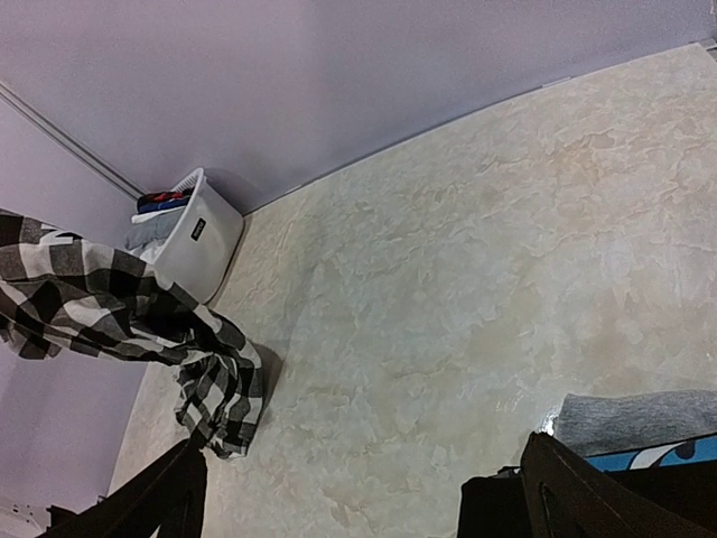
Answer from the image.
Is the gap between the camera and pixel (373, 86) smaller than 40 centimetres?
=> no
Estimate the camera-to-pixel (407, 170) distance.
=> 51.4 centimetres
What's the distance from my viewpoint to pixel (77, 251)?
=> 26.8 centimetres
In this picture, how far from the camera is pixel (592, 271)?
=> 27.6 centimetres
